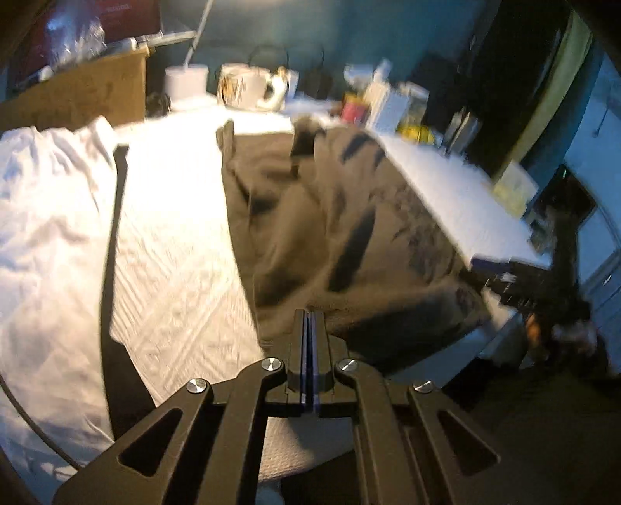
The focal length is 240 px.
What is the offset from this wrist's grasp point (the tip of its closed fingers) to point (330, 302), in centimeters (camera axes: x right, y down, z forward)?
(1.5, -0.4, 2.6)

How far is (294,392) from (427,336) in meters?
0.13

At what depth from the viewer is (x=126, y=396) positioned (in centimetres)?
9.7

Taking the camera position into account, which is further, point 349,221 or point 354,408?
point 349,221

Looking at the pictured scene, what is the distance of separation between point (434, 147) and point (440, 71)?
0.32m

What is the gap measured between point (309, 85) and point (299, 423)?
574mm

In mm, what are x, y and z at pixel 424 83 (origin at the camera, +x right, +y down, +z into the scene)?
(379, -566, 562)

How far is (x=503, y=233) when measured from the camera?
399 millimetres

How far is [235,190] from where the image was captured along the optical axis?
0.22 meters

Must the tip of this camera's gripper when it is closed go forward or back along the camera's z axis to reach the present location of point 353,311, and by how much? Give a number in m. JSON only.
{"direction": "forward", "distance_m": 0.020}

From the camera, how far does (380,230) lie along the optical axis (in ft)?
0.71

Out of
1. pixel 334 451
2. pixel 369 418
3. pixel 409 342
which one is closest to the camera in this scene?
pixel 369 418

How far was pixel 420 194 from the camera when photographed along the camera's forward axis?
13.98 inches

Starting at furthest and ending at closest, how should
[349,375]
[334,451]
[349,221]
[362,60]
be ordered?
[362,60], [349,221], [334,451], [349,375]

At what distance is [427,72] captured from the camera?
0.53 meters

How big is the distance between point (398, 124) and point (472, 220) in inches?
12.35

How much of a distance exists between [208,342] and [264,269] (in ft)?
0.22

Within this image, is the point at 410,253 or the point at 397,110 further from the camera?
the point at 397,110

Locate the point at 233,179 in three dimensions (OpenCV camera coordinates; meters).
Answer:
(-0.078, -0.079, 0.231)

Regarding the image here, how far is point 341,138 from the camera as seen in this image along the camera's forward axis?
307mm

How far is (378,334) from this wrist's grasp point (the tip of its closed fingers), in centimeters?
5.4

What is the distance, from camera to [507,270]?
0.23 metres

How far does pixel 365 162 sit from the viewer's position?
0.31 meters

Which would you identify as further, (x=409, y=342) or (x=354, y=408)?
(x=409, y=342)

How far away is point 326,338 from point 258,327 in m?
0.07

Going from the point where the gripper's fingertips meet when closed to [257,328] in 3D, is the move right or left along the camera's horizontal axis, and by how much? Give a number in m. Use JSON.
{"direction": "left", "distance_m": 0.035}

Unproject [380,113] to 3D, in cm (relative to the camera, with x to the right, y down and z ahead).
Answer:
(16.3, -32.4, 45.6)
